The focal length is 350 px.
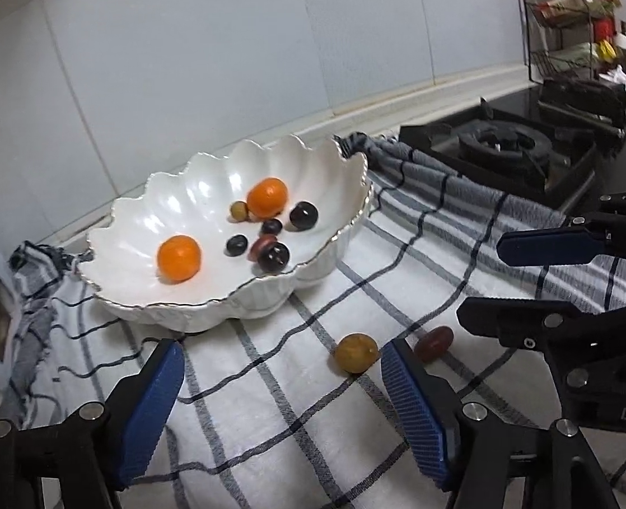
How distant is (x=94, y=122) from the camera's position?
13.16 inches

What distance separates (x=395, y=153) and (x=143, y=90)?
0.313 metres

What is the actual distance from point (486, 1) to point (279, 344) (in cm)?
84.5

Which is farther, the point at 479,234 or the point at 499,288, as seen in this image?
the point at 479,234

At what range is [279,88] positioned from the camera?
44.5 cm

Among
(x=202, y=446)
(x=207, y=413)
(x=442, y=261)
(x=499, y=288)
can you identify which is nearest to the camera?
(x=202, y=446)

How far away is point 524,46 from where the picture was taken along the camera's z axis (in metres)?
0.696

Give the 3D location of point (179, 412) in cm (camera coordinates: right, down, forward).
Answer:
(-9.1, 11.1, 20.9)

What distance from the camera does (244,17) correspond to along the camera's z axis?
36.7cm

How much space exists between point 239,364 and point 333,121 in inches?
15.65

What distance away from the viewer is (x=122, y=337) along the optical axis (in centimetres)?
27.7

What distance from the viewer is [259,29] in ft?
1.269

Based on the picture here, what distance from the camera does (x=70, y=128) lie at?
31.9 cm

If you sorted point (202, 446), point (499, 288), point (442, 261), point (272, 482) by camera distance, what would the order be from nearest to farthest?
1. point (272, 482)
2. point (202, 446)
3. point (499, 288)
4. point (442, 261)

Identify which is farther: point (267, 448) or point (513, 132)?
point (513, 132)

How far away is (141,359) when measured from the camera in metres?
0.254

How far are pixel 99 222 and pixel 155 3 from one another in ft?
0.968

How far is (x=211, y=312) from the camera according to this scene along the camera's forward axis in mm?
214

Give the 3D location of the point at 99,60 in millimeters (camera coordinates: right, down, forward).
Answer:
(-246, -232, 301)

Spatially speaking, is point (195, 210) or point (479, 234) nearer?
point (479, 234)

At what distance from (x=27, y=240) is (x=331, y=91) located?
1.570 ft

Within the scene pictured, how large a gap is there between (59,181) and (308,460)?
415 millimetres

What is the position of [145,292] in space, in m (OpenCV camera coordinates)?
(-0.154, 0.035, 0.291)
